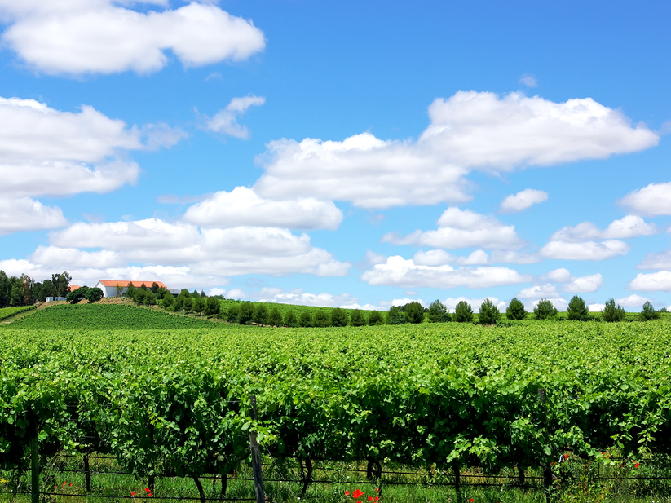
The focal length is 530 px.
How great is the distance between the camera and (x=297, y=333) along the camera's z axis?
42.5 meters

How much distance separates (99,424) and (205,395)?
2322 mm

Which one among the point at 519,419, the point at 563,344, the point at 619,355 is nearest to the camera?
the point at 519,419

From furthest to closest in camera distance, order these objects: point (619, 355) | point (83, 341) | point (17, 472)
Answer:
point (83, 341) → point (619, 355) → point (17, 472)

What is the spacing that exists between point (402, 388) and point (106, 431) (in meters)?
5.02

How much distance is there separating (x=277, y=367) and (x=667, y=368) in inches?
339

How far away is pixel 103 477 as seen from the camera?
9890mm

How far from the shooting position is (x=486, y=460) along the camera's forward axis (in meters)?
8.08

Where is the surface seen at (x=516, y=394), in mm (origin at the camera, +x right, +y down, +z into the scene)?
(2783, 2210, 8034)

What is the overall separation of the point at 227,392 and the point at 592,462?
245 inches

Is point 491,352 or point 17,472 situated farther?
point 491,352

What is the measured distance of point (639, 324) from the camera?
45575mm

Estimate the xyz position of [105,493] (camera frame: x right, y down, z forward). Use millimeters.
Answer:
(-3909, 4130, 9121)

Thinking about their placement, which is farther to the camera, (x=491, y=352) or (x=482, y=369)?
(x=491, y=352)

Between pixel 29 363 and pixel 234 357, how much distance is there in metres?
7.00

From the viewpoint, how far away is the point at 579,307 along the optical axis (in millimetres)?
71134

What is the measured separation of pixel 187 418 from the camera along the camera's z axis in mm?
8417

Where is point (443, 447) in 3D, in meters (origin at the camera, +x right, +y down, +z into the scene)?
(1.67, 3.04, 8.15)

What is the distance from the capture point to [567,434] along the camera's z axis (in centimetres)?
786

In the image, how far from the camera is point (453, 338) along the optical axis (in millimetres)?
27057

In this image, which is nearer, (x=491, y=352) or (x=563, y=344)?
(x=491, y=352)

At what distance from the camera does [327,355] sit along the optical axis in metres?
14.8

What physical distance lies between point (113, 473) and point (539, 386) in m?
7.84
